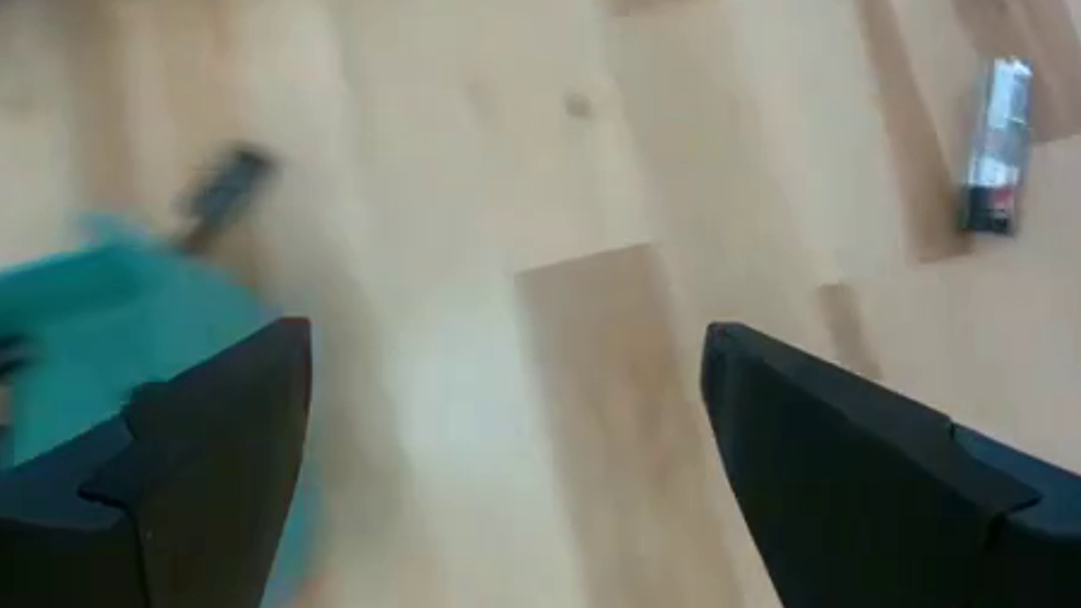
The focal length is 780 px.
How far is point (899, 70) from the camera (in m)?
0.232
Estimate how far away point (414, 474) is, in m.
0.257
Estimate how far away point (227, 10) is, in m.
0.296
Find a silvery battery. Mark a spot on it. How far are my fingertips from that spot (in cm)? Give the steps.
Where the fingertips would meet: pixel (516, 364), depth ≈ 11.0 cm
Silvery battery: pixel (1000, 142), depth ≈ 22.1 cm
Forward = object depth - fingertip depth = 22.1 - 11.0 = 11.1 cm
Right of the fingertips ≈ 15.0 cm
Down from the fingertips ≈ -4.3 cm
Total distance = √(forward² + right² + down²) = √(11.1² + 15.0² + (-4.3)²) = 19.1 cm
